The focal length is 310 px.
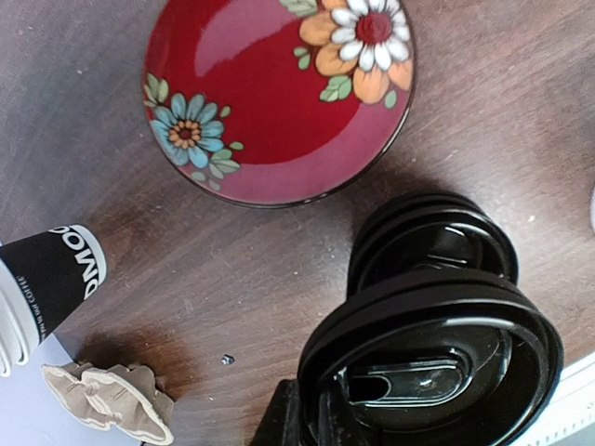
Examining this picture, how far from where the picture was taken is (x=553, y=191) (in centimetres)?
15.4

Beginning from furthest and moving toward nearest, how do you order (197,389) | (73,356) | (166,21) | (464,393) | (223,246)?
(73,356) > (197,389) > (223,246) > (166,21) > (464,393)

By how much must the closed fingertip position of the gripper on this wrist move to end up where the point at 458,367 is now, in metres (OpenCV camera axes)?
(0.052, -0.006, 0.000)

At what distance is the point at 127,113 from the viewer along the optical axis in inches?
7.43

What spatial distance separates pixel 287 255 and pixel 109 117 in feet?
0.56

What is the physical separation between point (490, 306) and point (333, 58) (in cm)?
14.2

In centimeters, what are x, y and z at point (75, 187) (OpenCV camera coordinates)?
(-19.9, -3.9, 21.9)

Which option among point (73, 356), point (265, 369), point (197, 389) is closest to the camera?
point (265, 369)

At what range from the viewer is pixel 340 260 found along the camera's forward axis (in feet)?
0.64

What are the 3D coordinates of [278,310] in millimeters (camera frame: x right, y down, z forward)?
(-19, 56, 217)

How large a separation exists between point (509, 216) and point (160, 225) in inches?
9.35

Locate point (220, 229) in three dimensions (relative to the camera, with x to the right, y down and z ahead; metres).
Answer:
(-0.057, -0.001, 0.204)

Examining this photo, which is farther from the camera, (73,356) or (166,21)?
(73,356)

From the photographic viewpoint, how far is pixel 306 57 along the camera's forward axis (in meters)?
0.15

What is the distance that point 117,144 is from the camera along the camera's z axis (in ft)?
0.65

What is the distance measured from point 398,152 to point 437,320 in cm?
12.1

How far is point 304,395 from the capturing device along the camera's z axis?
8.3 centimetres

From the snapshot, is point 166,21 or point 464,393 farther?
point 166,21

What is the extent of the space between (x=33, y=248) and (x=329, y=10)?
0.830 feet

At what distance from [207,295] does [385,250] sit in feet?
0.46

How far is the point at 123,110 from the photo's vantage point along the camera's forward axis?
189 millimetres

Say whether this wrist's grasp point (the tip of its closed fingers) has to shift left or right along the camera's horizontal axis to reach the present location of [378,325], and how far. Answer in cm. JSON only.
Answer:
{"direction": "right", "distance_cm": 1.7}

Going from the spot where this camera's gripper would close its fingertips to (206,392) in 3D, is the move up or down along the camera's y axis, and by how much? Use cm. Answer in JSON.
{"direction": "down", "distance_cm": 10.3}

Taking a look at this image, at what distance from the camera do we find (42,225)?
9.61 inches

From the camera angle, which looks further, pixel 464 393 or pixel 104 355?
pixel 104 355

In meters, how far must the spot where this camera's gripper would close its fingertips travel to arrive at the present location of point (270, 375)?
0.17

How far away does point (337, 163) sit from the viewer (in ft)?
0.53
